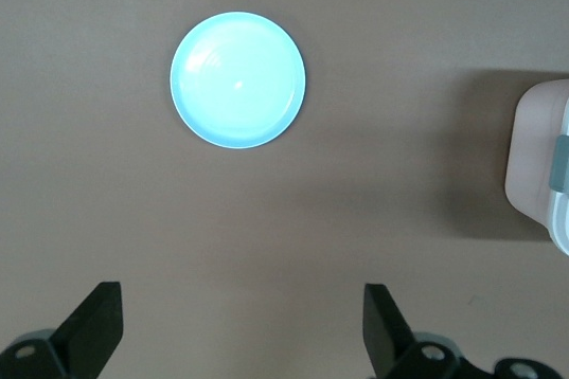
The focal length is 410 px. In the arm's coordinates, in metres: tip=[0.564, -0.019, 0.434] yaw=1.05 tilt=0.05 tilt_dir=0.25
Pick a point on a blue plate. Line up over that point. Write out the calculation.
Blue plate: pixel (237, 70)
Spot straight below the gripper: (250, 156)
Error right in the picture ≈ -0.016 m
Error up in the picture ≈ 0.124 m
Picture right, in the arm's axes = (cos(yaw), sin(yaw)) = (cos(1.05), sin(1.05)) = (0.498, 0.867)
Picture up, in the arm's axes = (-sin(yaw), cos(yaw)) = (-0.867, 0.498)
Move = error right × picture right + error up × picture up = -0.016 × (0.498, 0.867) + 0.124 × (-0.867, 0.498) = (-0.115, 0.048) m
New position = tip + move = (0.564, -0.019) + (-0.115, 0.048) = (0.449, 0.029) m
Length of the move = √((-0.115)² + 0.048²) = 0.125 m
Already lined up (within 0.02 m)? 0.125 ≥ 0.02, so no
